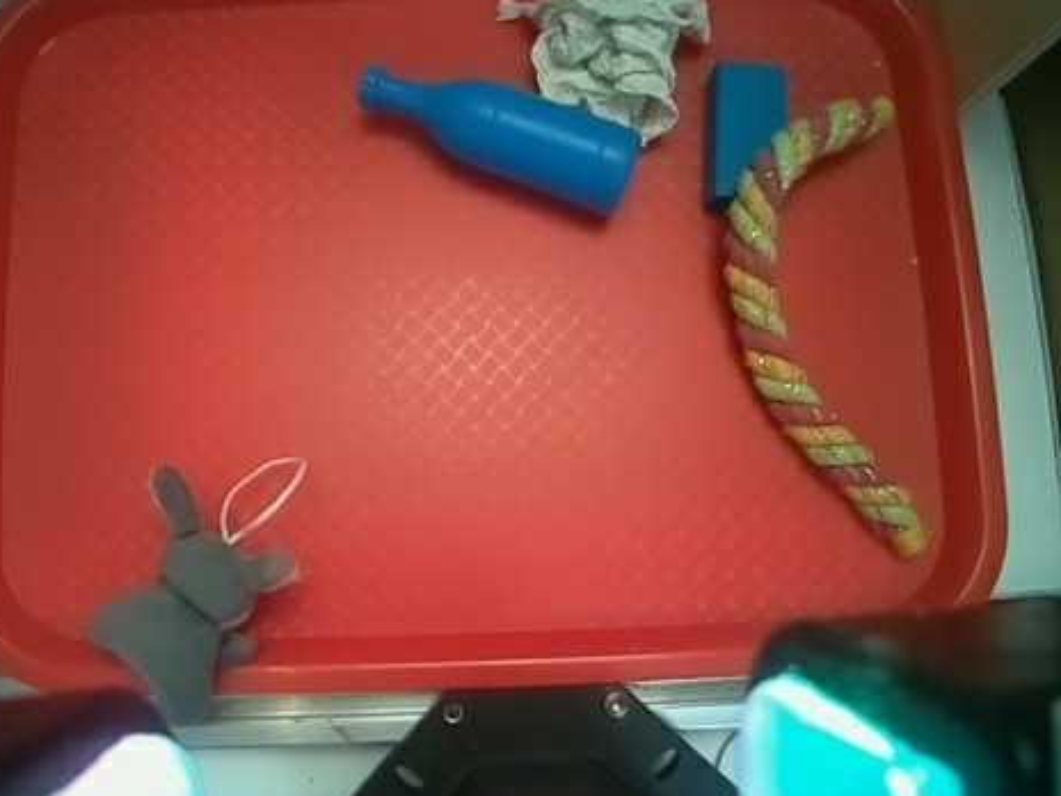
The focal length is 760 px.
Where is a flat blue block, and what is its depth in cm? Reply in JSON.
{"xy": [744, 131], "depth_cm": 28.7}
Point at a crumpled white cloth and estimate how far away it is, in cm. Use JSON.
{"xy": [611, 28], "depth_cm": 27.6}
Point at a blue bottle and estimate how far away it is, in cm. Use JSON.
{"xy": [511, 138], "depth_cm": 27.1}
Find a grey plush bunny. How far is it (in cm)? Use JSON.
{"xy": [190, 598], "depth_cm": 25.7}
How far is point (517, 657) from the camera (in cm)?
27.0
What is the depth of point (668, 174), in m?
0.30
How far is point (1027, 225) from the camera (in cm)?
29.7
